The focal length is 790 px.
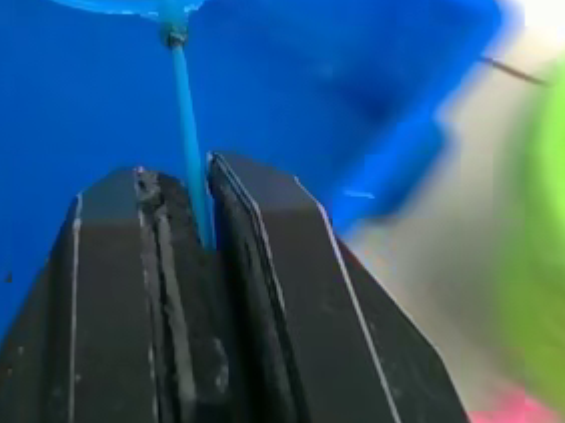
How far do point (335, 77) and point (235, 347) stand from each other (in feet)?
0.76

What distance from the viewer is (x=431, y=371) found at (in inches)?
2.60

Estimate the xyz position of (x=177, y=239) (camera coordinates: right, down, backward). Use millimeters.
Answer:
(-10, 3, -75)

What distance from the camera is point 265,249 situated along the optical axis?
0.07 m

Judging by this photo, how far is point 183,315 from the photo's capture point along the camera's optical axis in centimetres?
6.7

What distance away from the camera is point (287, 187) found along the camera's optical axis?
0.08 meters

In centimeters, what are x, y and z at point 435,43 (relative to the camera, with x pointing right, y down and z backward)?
(4.9, -5.5, -26.1)

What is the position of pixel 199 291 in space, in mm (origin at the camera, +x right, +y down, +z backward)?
(-7, 7, -71)

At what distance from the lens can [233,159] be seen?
8.5 centimetres

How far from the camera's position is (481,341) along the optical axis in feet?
0.83

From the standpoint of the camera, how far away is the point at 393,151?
0.23m

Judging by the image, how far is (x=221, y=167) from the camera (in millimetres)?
85

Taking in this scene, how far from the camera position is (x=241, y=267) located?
0.07 metres
